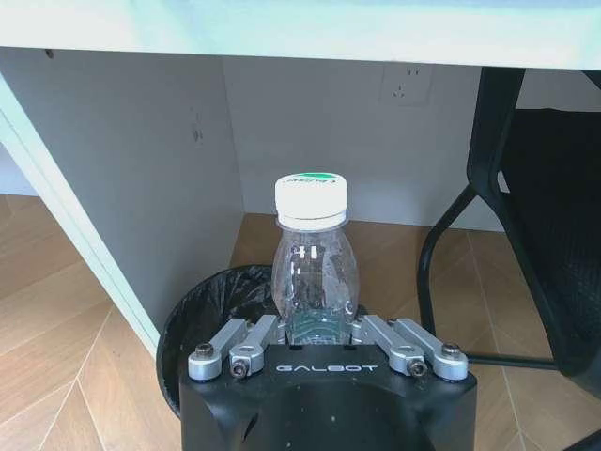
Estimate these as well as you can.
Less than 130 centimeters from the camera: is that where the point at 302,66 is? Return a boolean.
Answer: true
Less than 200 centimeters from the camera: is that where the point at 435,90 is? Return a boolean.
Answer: true
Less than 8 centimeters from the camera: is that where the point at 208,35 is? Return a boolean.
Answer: false
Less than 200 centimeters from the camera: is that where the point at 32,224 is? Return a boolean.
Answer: true
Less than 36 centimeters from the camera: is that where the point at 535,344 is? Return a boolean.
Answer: false
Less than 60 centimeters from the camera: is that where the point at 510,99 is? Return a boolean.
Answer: true
